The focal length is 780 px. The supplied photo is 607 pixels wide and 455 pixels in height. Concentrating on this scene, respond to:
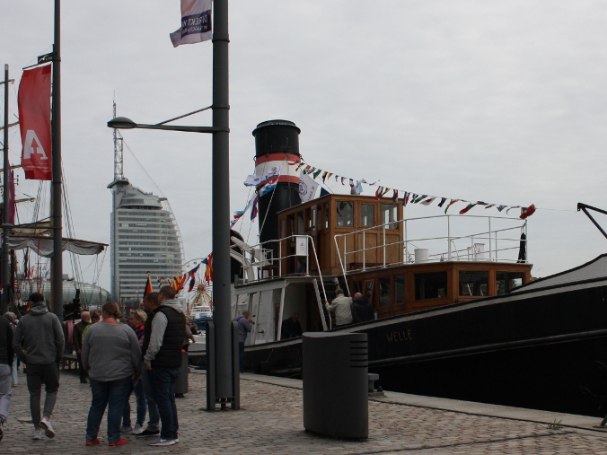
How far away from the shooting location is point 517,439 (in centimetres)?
753

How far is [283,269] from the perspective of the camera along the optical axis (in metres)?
19.6

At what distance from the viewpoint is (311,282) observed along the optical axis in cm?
1747

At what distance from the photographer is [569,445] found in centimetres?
711

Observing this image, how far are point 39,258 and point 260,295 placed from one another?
19.3m

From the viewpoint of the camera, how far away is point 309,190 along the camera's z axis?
2220 cm

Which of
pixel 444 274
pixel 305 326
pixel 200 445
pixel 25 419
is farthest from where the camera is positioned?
pixel 305 326

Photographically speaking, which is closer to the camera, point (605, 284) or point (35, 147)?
point (605, 284)

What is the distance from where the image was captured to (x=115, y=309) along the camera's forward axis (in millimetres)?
8005

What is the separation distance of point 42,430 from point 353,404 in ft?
11.0

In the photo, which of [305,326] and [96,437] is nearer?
[96,437]

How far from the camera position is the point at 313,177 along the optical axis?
21.4m

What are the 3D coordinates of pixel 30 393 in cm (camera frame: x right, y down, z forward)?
(-284, 174, 841)

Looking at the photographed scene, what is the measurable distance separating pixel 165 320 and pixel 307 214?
10.5 metres

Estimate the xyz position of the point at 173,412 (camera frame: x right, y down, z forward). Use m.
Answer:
(-1.27, 1.81, 7.77)

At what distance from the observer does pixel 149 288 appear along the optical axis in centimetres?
2938

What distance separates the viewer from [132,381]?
7978 mm

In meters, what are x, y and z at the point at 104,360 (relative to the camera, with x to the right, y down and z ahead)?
(-1.93, 1.30, 7.79)

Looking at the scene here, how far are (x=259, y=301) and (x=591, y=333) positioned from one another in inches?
369

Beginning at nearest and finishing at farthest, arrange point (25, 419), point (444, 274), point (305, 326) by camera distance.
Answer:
point (25, 419), point (444, 274), point (305, 326)

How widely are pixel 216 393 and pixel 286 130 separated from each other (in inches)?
504

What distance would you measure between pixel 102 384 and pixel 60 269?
9012mm

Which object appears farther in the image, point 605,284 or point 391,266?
point 391,266
